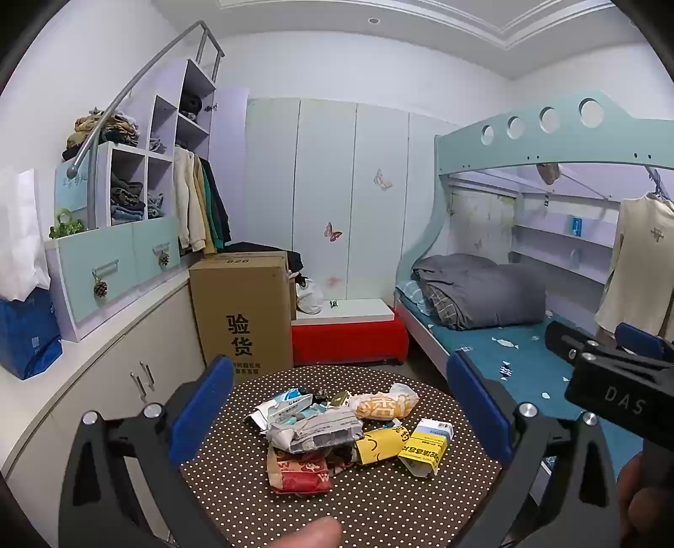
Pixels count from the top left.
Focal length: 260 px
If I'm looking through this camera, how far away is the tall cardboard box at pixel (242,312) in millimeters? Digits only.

1120

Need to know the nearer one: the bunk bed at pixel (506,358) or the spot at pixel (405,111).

bunk bed at pixel (506,358)

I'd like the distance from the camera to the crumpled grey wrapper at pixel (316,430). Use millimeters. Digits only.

325

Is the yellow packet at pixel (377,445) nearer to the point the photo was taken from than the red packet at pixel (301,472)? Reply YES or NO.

NO

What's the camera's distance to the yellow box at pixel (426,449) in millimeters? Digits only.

308

